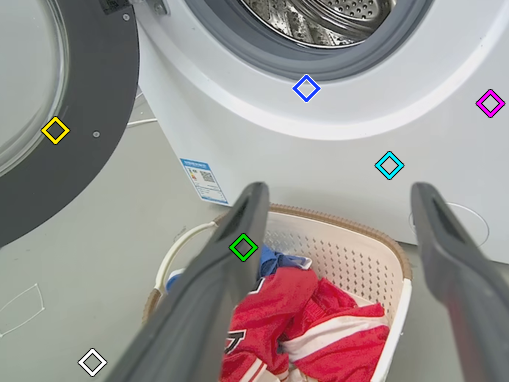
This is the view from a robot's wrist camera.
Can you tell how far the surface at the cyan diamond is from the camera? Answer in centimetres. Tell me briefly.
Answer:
47.5 centimeters.
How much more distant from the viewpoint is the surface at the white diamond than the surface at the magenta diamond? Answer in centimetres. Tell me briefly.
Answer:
30.4 centimeters farther.
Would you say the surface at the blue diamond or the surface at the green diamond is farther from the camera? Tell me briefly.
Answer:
The surface at the blue diamond is further.
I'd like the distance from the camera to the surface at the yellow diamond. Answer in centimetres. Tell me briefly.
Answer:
It's roughly 49.7 centimeters from the lens.
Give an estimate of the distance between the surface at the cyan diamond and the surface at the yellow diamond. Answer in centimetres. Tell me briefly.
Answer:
That's roughly 42.7 centimeters.
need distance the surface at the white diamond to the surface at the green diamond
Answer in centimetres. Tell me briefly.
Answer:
Roughly 66.0 centimeters.
